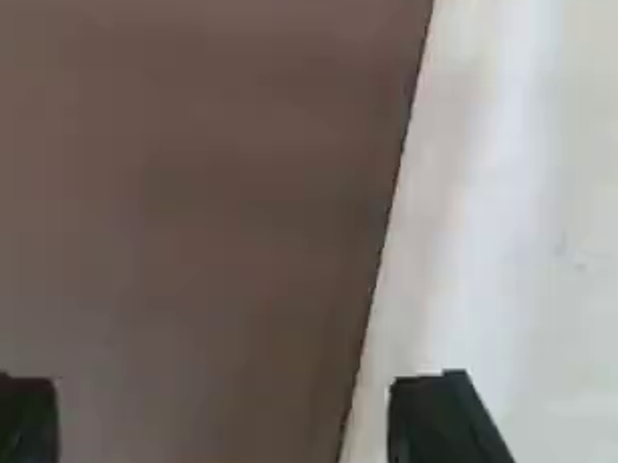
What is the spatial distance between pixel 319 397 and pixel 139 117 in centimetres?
26.0

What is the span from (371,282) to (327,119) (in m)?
0.13

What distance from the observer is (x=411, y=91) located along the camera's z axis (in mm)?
533

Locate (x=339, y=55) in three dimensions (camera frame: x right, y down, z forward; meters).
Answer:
(0.020, -0.120, 0.522)

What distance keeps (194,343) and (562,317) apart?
280mm

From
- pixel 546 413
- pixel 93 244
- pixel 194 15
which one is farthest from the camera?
pixel 546 413

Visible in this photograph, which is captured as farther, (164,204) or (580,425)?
(580,425)

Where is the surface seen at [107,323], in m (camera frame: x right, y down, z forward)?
(-0.154, 0.069, 0.598)

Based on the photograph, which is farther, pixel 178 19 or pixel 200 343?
pixel 200 343

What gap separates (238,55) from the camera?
0.52 m

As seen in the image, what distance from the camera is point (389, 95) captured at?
534 millimetres

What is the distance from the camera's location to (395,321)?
602mm

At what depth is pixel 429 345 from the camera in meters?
0.61

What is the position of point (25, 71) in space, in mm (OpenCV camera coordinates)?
(-196, -110, 521)

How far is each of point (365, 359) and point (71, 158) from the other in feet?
0.88

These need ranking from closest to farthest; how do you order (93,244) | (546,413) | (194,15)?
1. (194,15)
2. (93,244)
3. (546,413)

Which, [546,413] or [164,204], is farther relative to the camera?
[546,413]

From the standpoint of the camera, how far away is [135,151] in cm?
54.6

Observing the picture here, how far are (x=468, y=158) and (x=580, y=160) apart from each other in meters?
0.08

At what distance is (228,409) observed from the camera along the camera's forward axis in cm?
63.1

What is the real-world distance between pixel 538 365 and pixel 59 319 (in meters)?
0.37

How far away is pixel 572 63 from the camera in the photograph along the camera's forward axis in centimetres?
52.7

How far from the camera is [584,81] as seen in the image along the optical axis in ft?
1.75
